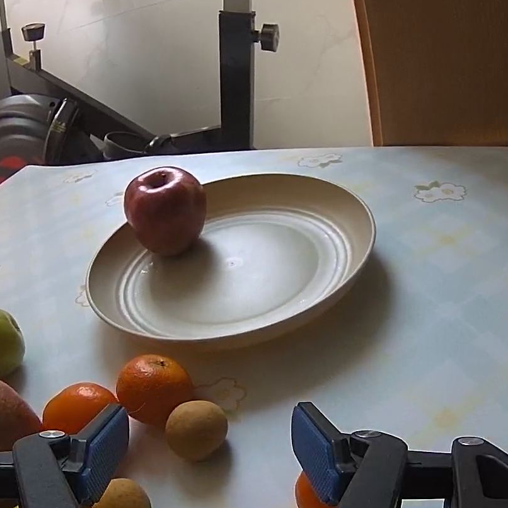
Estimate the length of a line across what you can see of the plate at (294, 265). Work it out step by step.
Real span ≈ 18.7 cm
Edges: (111, 326), (362, 200)
Span in pixels = √((362 - 111)² + (326 - 200)²) = 281 px
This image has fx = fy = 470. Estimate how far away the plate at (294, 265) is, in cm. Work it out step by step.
Depth = focal length × real span / span in pixels = 470 × 18.7 / 281 = 31.3 cm
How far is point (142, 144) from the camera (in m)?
0.792
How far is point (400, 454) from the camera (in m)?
0.088
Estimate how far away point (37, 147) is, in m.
1.032
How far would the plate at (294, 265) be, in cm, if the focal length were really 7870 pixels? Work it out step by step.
Depth = focal length × real span / span in pixels = 7870 × 18.7 / 281 = 523.7 cm
